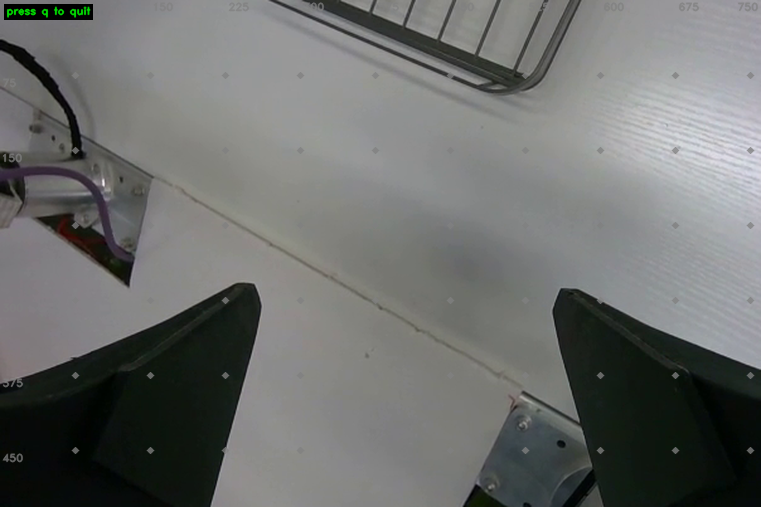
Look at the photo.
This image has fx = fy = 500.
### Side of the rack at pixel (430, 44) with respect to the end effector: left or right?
right

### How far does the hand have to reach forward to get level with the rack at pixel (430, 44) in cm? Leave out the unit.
25.6

